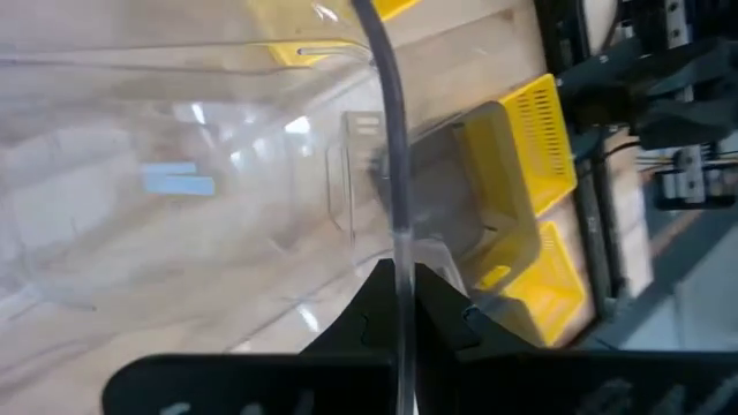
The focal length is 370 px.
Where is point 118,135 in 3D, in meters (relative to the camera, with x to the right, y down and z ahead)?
(-0.197, -0.059, 0.293)

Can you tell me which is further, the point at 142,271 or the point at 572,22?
the point at 572,22

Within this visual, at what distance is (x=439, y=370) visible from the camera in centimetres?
6.8

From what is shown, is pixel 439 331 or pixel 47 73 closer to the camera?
pixel 439 331

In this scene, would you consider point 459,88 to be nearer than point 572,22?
Yes

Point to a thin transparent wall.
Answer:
(392, 173)

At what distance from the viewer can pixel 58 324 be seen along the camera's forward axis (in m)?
0.294

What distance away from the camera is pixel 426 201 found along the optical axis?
1.459ft

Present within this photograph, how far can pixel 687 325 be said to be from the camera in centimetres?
281.1

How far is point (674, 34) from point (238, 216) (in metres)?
0.398

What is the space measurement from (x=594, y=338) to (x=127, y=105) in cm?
73.8

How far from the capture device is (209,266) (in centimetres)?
33.6

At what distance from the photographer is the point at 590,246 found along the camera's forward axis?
1.988 ft

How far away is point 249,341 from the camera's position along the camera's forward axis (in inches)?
14.21

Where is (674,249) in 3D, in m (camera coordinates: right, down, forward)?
(2.138, 0.275, 2.574)

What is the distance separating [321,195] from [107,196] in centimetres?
18.0

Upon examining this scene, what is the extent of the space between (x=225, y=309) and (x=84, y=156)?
17.2 cm

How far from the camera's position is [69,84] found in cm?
27.9
